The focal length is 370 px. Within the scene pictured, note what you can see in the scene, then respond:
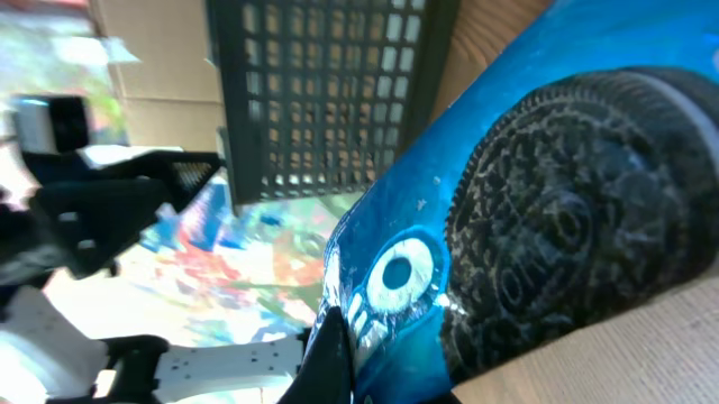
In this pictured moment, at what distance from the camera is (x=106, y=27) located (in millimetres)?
785

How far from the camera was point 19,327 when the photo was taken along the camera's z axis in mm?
361

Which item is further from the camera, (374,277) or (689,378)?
(689,378)

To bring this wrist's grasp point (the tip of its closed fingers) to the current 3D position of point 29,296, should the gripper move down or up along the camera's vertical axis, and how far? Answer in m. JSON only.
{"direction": "down", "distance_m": 0.065}

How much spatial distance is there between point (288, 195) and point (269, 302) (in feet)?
3.019

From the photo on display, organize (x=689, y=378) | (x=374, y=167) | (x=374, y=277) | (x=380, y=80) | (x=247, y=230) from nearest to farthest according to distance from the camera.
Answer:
(x=374, y=277)
(x=689, y=378)
(x=380, y=80)
(x=374, y=167)
(x=247, y=230)

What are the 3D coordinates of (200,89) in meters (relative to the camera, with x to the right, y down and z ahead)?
(-0.378, -0.270, 0.880)

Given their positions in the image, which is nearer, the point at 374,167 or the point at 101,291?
the point at 374,167

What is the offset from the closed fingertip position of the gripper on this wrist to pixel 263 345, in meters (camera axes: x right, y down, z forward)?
(-0.134, 0.174, 0.431)

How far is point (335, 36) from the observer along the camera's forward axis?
41.1 centimetres

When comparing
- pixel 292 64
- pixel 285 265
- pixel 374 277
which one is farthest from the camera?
pixel 285 265

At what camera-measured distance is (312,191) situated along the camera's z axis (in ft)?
1.879

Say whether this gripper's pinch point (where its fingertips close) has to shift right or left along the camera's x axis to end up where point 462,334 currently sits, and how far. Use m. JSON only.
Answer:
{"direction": "right", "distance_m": 0.018}

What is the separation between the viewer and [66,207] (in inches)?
9.36

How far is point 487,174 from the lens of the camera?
7.0 cm

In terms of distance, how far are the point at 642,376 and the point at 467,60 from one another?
326 millimetres

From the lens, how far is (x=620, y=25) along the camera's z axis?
6.2 cm

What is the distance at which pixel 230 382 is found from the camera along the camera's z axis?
485 mm

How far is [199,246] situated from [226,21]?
3.192 ft

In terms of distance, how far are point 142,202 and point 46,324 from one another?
278 millimetres

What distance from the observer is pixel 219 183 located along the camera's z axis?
42.55 inches

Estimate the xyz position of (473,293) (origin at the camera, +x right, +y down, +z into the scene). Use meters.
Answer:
(0.020, 0.016, 0.062)

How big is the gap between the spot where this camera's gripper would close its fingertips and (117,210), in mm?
224

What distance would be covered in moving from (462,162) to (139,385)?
55.4cm

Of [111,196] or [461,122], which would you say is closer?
[461,122]

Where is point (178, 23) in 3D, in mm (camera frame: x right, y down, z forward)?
(-390, -389, 791)

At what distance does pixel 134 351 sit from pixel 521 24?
0.606 metres
